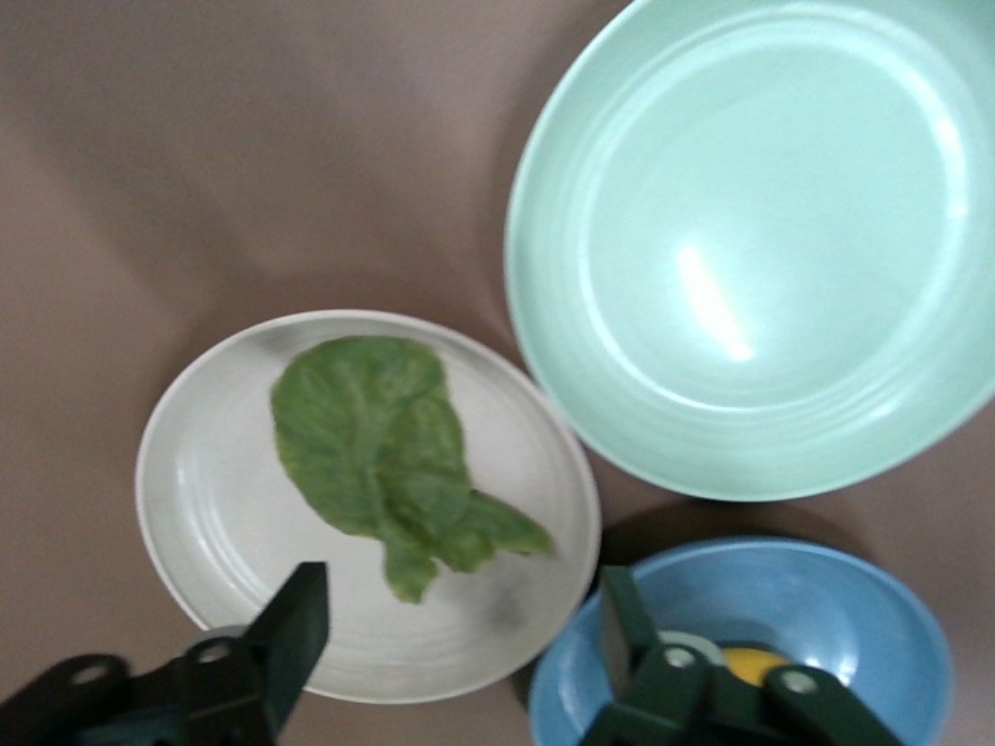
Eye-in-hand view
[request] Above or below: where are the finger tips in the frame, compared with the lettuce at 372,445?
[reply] Below
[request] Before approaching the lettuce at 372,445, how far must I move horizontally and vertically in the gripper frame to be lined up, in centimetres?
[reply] left 4.3, up 2.8
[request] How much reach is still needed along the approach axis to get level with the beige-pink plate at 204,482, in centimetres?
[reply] 10.5
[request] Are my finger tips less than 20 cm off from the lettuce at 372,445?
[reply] Yes
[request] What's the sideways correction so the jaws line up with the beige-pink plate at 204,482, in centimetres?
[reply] left 12.3
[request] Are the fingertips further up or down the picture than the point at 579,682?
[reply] Up
